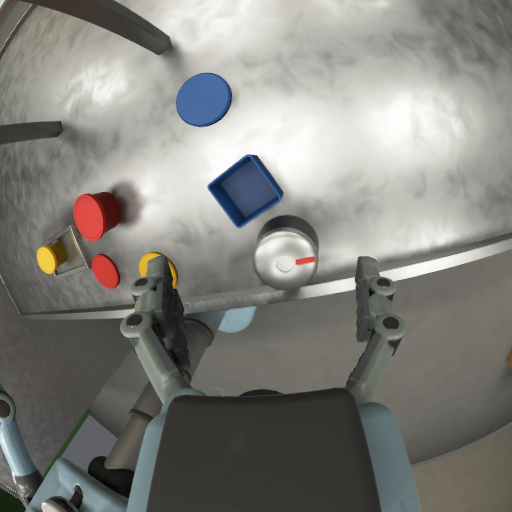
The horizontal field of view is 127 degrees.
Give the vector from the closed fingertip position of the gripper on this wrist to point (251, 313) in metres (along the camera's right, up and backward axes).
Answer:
(-0.030, -0.290, -1.054)

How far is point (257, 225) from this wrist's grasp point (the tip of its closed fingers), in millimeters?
226

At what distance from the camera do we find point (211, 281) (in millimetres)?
422

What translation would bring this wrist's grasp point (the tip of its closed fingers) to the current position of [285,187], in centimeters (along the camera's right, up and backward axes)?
(3.8, 11.4, -18.5)

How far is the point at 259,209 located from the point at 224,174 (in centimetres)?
7.8

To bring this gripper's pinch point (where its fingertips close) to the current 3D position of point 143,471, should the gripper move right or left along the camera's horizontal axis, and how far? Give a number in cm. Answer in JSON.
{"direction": "left", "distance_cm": 3.2}

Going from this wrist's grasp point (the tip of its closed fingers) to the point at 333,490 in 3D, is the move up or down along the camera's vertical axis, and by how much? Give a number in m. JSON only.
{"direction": "down", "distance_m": 0.016}

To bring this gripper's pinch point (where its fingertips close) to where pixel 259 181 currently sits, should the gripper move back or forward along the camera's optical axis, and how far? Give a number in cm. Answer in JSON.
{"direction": "forward", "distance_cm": 18.3}

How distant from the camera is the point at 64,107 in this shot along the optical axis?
31.9 centimetres

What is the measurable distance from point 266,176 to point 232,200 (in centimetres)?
8.3

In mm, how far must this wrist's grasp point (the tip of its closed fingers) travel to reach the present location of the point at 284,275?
170

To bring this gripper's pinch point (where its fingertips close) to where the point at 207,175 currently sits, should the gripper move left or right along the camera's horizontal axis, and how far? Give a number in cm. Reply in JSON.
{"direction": "left", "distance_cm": 8.2}

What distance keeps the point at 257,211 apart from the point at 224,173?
76mm

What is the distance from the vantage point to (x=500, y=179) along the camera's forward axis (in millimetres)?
233

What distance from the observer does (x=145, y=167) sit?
13.90 inches

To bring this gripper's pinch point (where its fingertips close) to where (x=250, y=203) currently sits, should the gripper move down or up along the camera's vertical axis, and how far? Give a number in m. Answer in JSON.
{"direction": "up", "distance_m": 0.093}

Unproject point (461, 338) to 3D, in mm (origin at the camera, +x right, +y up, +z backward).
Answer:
(1722, -691, -1313)

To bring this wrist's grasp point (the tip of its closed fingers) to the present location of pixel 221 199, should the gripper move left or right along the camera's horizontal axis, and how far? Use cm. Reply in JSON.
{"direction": "left", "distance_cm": 5.4}

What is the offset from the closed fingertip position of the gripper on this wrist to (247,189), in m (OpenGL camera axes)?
(-0.018, 0.113, -0.191)

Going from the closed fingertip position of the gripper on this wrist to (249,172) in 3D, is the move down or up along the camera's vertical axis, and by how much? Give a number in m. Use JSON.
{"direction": "up", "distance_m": 0.136}
